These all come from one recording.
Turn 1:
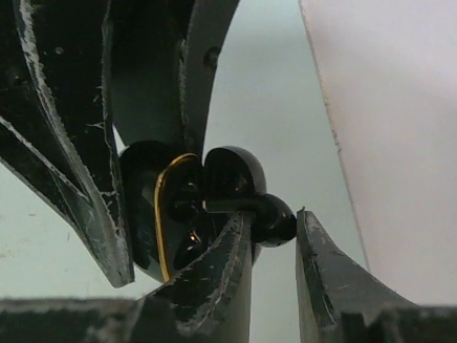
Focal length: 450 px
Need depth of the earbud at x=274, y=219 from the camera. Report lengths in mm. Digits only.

139

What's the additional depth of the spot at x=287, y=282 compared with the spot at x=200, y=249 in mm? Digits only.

460

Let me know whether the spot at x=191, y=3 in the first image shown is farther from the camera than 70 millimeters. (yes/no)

Yes

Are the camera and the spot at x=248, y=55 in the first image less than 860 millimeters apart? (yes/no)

Yes

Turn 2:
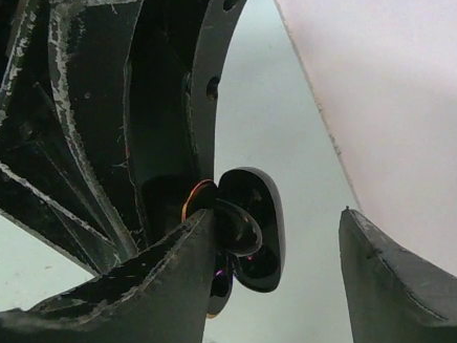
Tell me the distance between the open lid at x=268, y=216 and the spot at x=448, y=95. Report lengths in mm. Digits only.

568

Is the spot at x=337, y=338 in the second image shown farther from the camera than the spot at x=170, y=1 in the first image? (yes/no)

Yes

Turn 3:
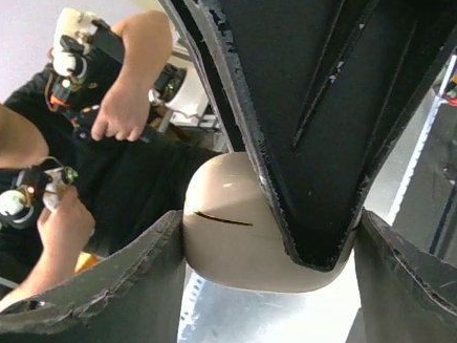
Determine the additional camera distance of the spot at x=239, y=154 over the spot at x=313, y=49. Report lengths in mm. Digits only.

22

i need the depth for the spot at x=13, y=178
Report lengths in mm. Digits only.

1152

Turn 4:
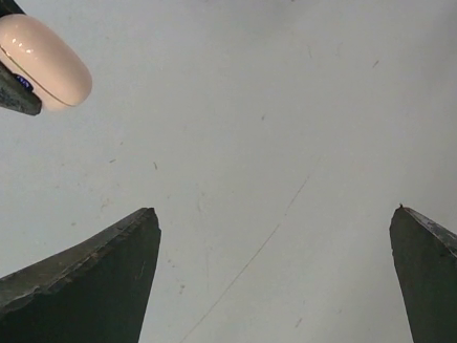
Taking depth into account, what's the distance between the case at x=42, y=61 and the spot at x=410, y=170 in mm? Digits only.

331

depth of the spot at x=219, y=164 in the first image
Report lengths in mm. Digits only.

161

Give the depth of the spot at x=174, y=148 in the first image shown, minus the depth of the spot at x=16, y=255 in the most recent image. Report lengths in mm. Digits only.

-234

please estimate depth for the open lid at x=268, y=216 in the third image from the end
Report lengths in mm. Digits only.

152

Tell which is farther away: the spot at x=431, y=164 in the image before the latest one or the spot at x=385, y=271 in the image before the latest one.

spot at x=431, y=164 in the image before the latest one

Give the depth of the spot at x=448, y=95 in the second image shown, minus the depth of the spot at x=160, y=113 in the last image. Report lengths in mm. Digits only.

196

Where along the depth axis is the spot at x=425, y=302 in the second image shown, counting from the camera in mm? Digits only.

71

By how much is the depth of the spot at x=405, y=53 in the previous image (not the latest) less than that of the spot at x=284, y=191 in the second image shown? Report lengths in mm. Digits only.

541

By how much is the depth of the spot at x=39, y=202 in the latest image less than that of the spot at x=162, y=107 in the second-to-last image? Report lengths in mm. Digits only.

692

